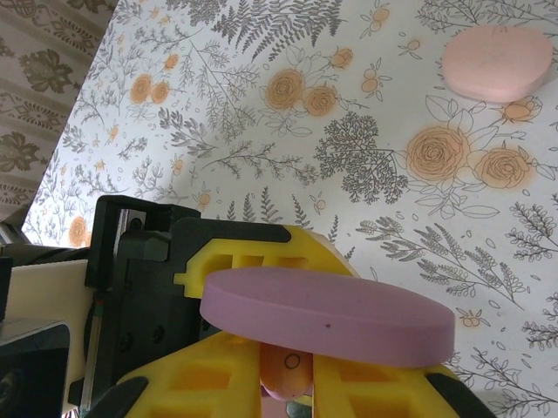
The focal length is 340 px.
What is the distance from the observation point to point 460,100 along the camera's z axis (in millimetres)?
234

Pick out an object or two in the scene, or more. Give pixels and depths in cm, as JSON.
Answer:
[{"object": "closed pink case", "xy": [497, 61], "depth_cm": 20.3}, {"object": "small peach-pink earbud", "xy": [288, 375], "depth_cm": 7.9}]

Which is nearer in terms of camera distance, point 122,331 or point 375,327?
point 375,327

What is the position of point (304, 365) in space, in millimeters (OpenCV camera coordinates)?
(5, 37, 79)

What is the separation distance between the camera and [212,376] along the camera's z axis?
72mm

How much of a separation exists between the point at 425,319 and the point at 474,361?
17.8 centimetres

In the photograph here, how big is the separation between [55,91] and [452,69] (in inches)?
23.39

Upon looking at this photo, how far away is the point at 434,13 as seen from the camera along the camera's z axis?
9.98 inches

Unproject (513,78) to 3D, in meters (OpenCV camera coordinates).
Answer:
(0.136, -0.077, 0.198)

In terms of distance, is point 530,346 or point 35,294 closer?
point 35,294

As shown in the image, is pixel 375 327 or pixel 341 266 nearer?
pixel 375 327

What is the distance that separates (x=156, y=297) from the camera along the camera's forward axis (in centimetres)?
12.4

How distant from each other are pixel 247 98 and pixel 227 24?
0.101 meters

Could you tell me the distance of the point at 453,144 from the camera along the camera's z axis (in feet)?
0.759

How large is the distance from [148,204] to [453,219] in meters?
0.189

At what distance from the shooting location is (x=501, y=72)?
20.1 centimetres

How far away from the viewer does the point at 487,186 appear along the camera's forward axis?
0.217m

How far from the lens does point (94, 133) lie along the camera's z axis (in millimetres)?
463
